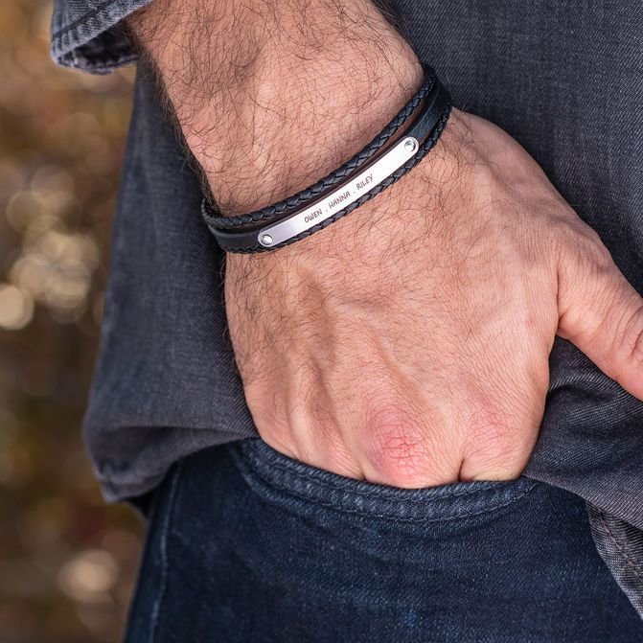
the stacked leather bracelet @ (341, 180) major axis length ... 0.070 metres
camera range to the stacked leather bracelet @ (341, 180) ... 0.347 metres
